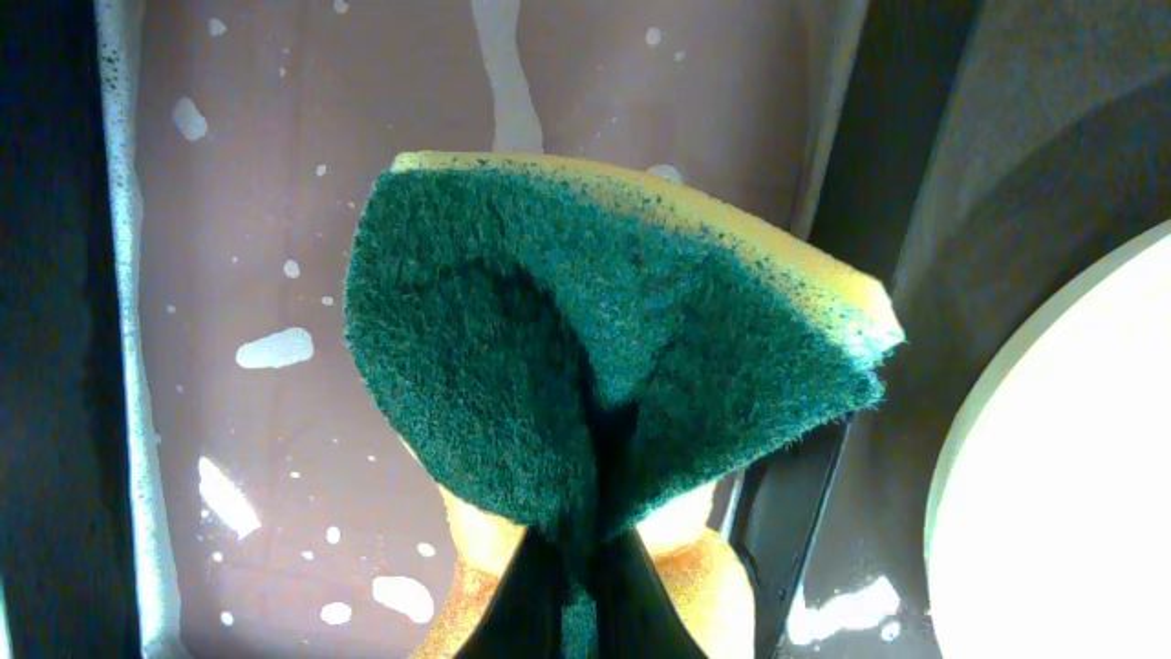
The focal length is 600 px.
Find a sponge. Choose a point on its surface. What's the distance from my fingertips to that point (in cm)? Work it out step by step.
Where the fingertips would meet: pixel (581, 541), depth ≈ 9.5 cm
Sponge: pixel (608, 337), depth ≈ 8.3 cm
Ahead = object depth − fingertip depth = 8.3 − 9.5 = -1.2 cm
Right of the fingertips ≈ 0.4 cm
Down from the fingertips ≈ -3.3 cm
Straight-line distance = √(ahead² + right² + down²) = √((-1.2)² + 0.4² + (-3.3)²) = 3.5 cm
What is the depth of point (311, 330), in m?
0.16
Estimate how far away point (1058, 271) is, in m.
0.14
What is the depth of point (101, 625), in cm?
18.0
